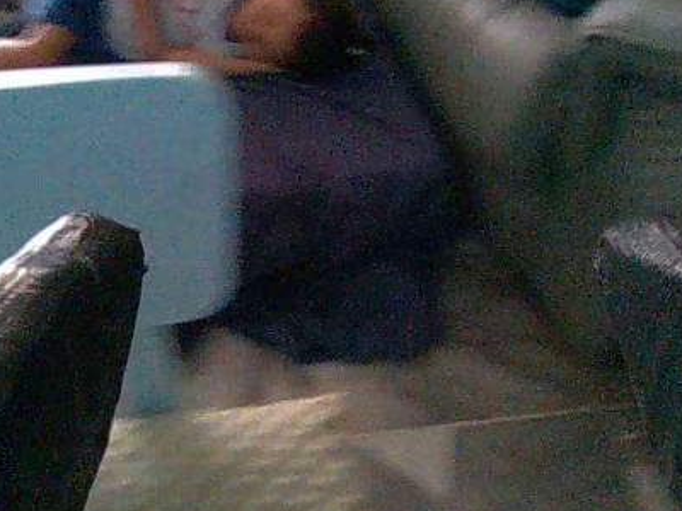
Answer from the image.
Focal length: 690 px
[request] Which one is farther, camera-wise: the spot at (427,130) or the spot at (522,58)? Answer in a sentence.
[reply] Of the two, the spot at (427,130) and the spot at (522,58), the farther is the spot at (427,130).
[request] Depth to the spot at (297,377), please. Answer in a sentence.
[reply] The spot at (297,377) lies at roughly 0.996m from the camera.
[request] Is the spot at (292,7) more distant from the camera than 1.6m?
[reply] no
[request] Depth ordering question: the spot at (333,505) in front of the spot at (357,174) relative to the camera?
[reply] yes
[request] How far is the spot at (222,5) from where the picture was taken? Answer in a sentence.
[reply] The spot at (222,5) appears at a camera distance of 1.106m.
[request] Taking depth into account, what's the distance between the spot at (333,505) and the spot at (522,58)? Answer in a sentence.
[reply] Taking depth into account, the spot at (333,505) and the spot at (522,58) are 0.588m apart.
